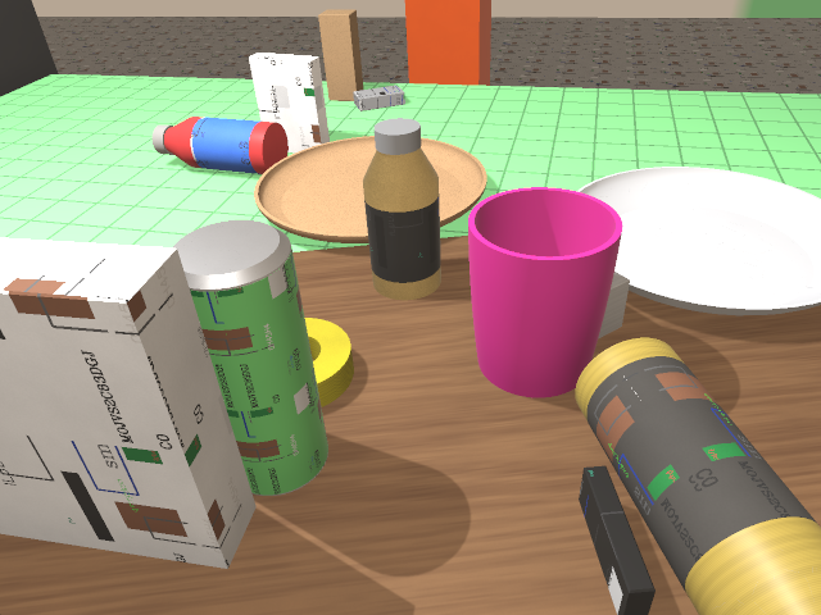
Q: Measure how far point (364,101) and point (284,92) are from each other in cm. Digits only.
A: 15.4
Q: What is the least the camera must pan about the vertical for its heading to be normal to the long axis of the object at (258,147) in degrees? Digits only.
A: 18
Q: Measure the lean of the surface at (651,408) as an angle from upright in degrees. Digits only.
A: 62
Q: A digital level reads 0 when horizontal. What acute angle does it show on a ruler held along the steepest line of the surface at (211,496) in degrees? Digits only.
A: 90
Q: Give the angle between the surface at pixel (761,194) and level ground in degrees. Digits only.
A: 42
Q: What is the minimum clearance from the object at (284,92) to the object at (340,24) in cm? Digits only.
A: 14.8
